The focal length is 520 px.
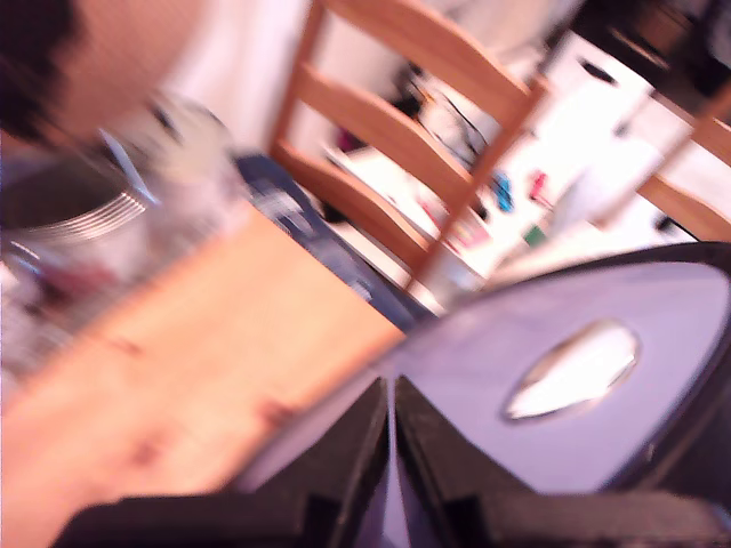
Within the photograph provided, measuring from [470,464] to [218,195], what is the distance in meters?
0.455

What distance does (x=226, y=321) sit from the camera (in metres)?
0.510

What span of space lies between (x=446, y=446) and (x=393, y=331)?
464 millimetres

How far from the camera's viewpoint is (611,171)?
1.760 metres

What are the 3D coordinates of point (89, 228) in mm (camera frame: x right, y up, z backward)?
(-212, 33, -395)

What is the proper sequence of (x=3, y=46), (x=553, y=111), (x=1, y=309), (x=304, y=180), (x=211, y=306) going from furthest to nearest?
(x=553, y=111), (x=304, y=180), (x=211, y=306), (x=1, y=309), (x=3, y=46)

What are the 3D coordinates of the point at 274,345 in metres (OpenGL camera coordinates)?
(-0.094, -0.072, -0.510)

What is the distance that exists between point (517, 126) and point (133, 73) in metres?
0.436

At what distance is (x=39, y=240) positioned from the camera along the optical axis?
0.375 meters

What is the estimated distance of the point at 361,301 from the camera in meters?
0.565

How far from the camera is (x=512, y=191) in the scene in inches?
51.19

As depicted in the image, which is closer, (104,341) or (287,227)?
(104,341)

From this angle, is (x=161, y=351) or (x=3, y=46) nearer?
(x=3, y=46)

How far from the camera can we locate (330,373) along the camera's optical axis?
508 mm

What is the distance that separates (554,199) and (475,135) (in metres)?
0.262

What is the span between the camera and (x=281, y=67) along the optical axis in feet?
2.715

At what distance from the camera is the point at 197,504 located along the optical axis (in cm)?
5.7

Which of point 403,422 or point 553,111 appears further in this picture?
point 553,111

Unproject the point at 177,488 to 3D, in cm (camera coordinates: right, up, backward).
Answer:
(-15.4, -17.4, -41.8)

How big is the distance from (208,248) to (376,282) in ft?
0.766

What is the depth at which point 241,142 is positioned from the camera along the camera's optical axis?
0.872 meters

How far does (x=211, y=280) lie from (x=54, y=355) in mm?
152

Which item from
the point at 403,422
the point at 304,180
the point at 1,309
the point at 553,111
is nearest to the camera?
the point at 403,422
